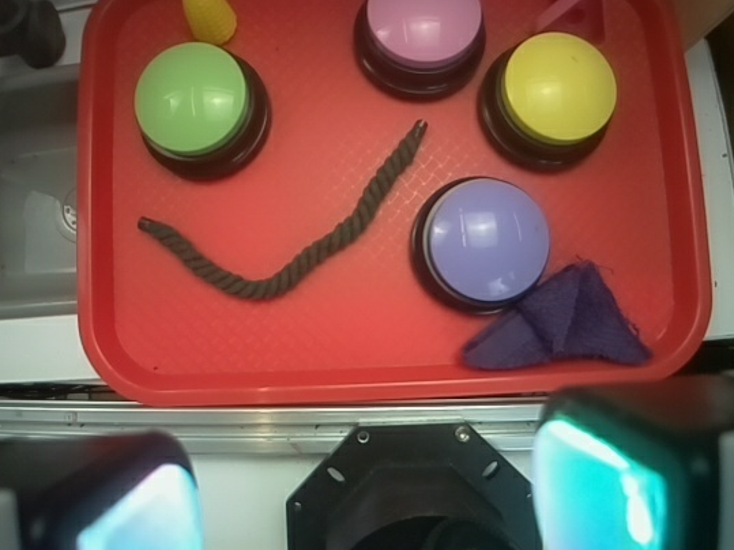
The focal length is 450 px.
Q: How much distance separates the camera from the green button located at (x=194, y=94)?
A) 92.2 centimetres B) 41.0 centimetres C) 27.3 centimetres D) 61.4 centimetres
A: C)
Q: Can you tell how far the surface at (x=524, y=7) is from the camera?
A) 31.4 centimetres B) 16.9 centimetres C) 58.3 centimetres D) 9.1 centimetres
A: A)
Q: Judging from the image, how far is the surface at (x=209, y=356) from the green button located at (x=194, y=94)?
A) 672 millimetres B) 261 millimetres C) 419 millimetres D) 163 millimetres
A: D)
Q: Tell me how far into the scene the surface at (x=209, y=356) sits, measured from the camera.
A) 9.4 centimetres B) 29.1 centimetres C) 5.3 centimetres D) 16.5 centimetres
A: B)
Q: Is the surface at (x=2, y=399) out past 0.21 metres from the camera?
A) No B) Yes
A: B)
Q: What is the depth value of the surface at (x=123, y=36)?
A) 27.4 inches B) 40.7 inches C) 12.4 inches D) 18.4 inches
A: C)
